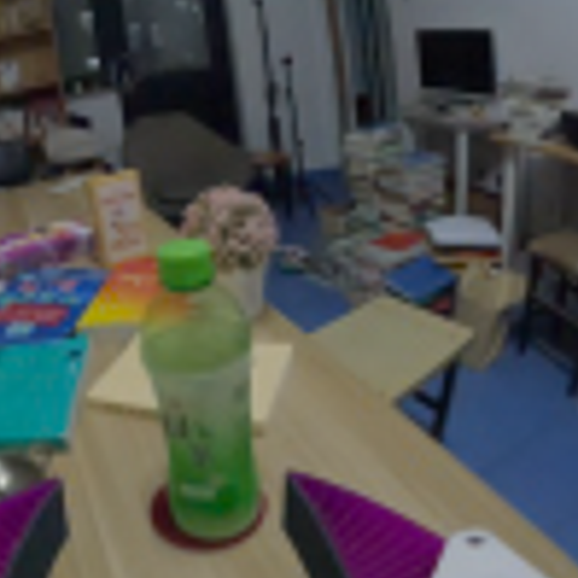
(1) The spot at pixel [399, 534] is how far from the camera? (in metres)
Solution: 0.110 m.
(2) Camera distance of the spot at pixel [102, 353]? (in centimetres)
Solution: 55.2 cm.
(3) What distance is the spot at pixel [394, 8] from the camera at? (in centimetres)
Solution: 274.8 cm.
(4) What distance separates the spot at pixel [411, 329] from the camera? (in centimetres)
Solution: 115.3 cm.
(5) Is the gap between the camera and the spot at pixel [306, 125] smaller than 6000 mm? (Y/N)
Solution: Y.
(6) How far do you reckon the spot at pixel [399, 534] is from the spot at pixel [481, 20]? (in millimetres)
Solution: 2635 mm.
